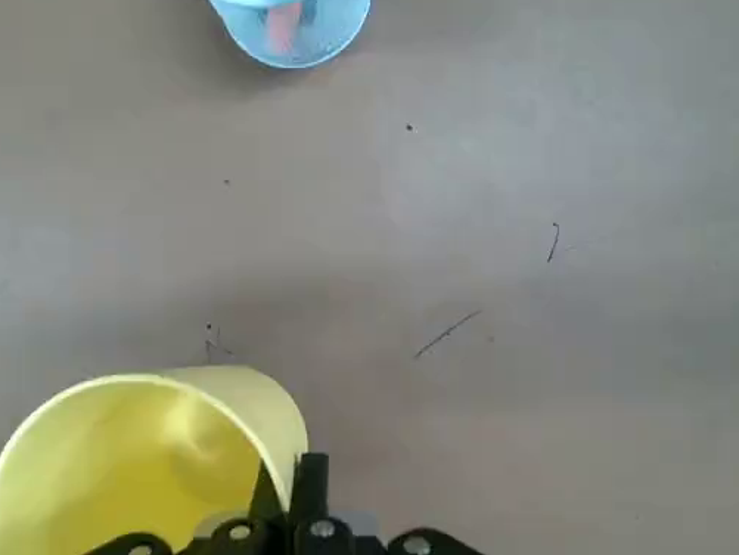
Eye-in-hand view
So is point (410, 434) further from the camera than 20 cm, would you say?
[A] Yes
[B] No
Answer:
A
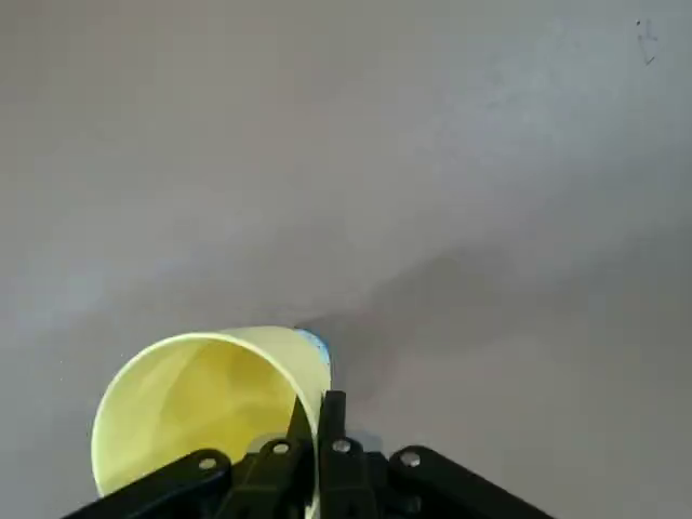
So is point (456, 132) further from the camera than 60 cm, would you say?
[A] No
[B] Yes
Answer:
A
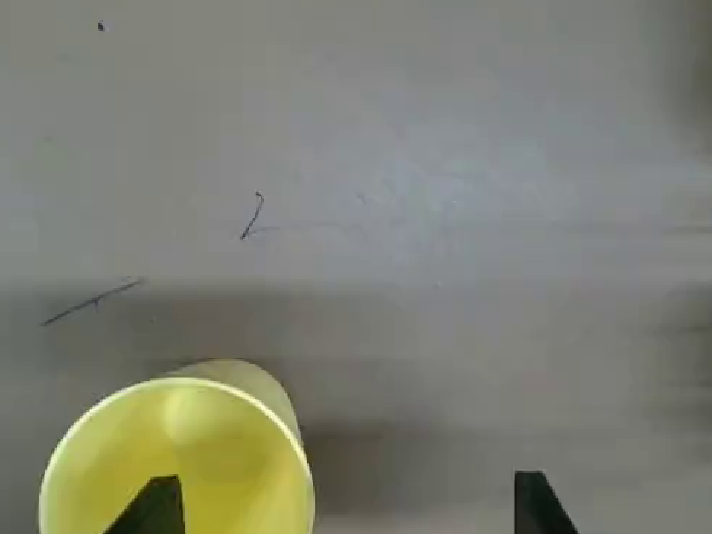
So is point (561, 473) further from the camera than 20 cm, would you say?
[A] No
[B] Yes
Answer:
B
